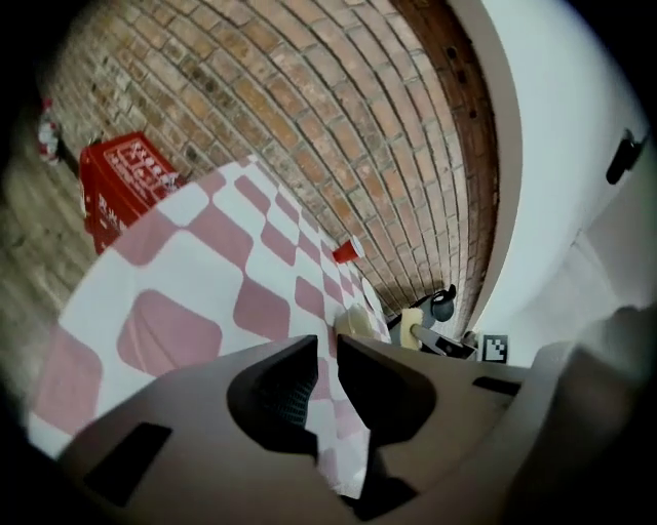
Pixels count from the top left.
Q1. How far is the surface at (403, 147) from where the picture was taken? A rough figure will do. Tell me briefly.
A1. 36cm, roughly.

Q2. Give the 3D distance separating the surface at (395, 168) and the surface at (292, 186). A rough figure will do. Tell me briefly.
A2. Around 32cm, point to point.

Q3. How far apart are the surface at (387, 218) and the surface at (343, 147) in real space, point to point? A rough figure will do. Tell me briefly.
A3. Roughly 28cm.

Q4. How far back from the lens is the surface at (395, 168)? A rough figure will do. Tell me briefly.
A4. Depth: 41cm.

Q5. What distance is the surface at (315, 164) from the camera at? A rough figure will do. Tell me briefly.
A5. The surface at (315, 164) sits about 39cm away.

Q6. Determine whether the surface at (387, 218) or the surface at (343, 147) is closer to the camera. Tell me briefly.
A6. The surface at (343, 147) is the nearer one.

